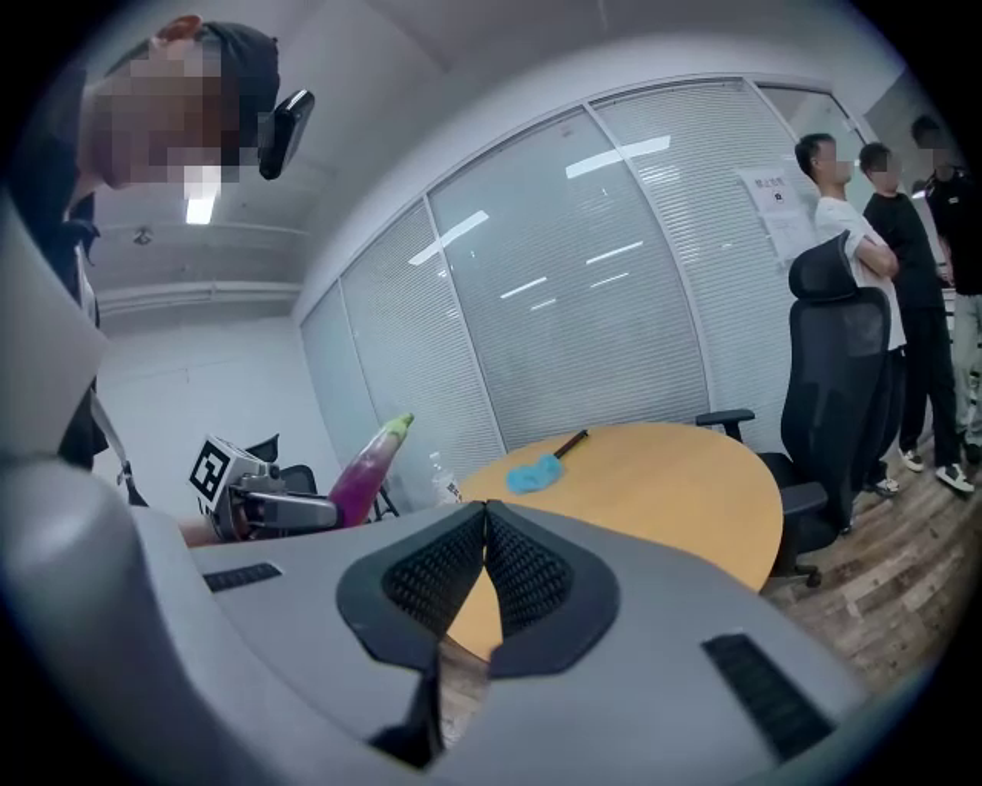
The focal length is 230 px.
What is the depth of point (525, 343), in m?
1.19
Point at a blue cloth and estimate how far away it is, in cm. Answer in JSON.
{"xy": [543, 473], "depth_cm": 74.1}
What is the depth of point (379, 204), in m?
1.44
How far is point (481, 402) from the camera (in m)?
1.38
